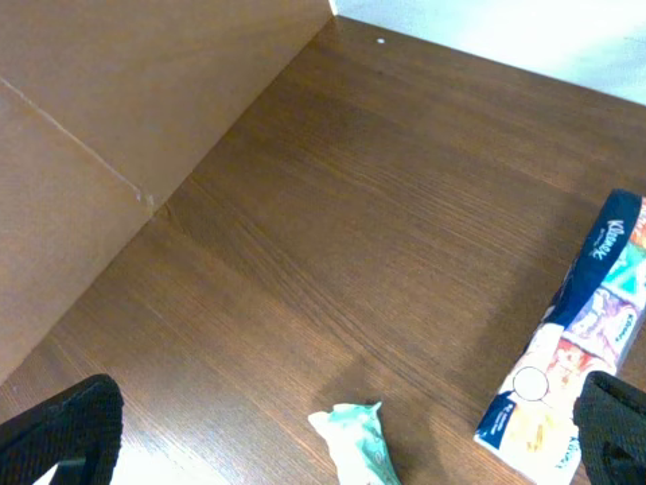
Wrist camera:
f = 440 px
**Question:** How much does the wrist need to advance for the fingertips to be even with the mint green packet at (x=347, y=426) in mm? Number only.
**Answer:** 199

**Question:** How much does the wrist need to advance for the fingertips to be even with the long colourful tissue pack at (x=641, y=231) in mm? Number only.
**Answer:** 280

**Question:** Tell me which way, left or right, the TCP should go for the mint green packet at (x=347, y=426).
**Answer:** left

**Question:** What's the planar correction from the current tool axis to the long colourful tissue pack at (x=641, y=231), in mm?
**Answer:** right by 244, down by 87

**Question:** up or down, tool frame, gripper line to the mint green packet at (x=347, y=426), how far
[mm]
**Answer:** down by 236

